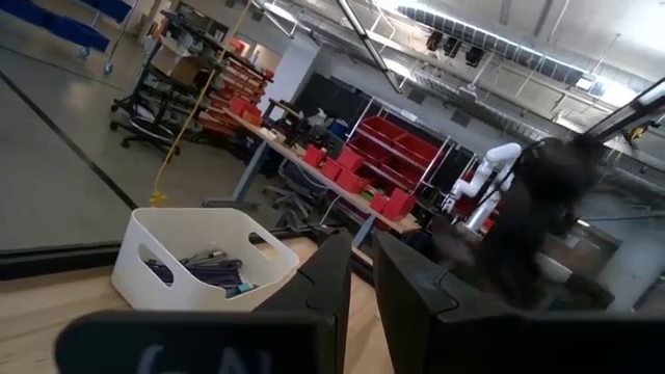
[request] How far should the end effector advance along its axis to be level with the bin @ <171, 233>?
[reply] 27.7 centimetres or so.
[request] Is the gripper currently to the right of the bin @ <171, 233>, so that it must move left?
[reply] Yes
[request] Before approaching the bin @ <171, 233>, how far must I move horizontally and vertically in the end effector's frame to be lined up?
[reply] Go 21.4 centimetres left and 13.8 centimetres down.
